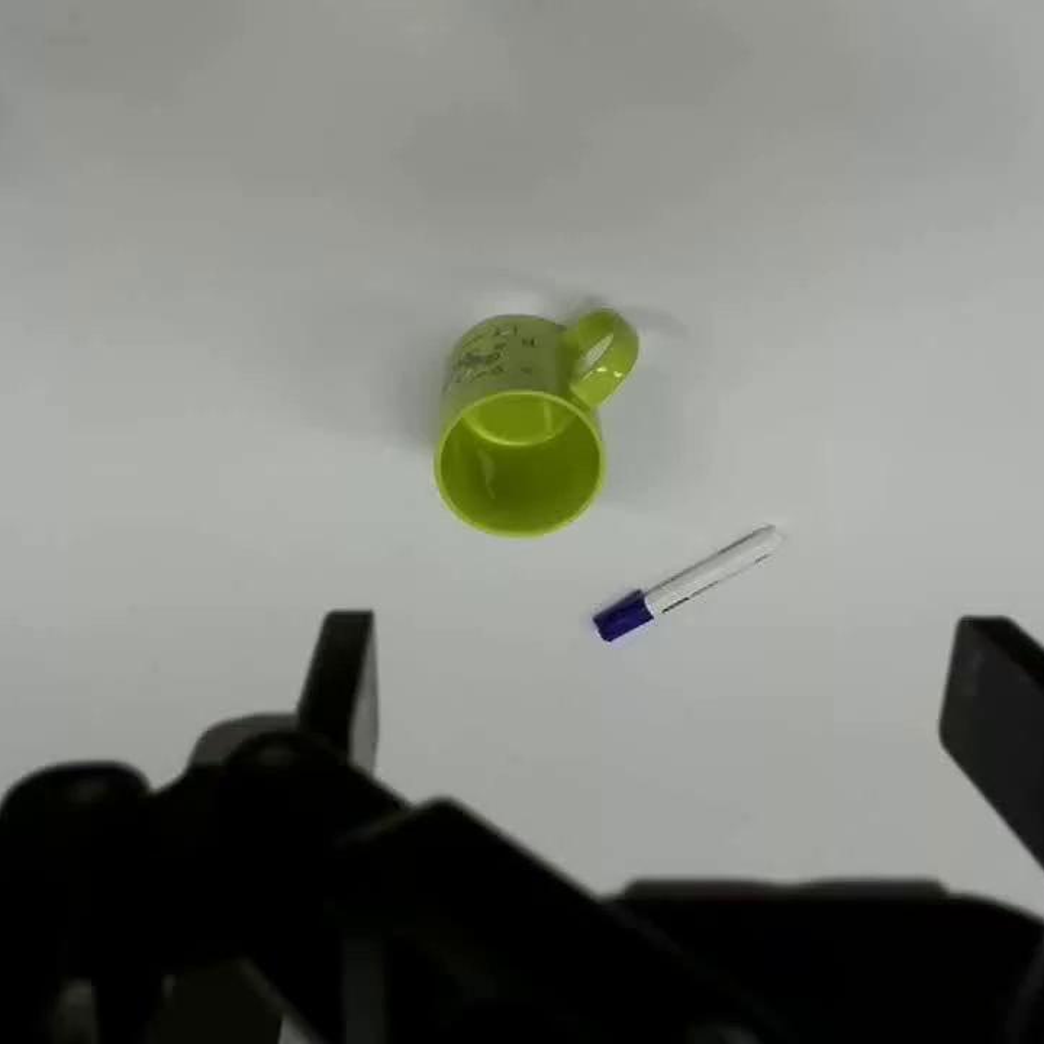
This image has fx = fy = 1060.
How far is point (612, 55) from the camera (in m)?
0.513
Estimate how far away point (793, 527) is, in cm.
65.9
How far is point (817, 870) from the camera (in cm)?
84.4
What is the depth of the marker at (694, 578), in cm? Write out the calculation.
Real size ≈ 13.0 cm
Edge pixels: (597, 629), (780, 534)
Apparent size = √((780 − 597)² + (629 − 534)²) = 206 px
Distance = focal length × real size ÷ apparent size = 1060 × 13.0 ÷ 206 = 66.9 cm
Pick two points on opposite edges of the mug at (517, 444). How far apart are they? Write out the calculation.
Real size ≈ 11.9 cm
Edge pixels: (492, 533), (553, 323)
Apparent size = √((553 − 492)² + (533 − 323)²) = 219 px
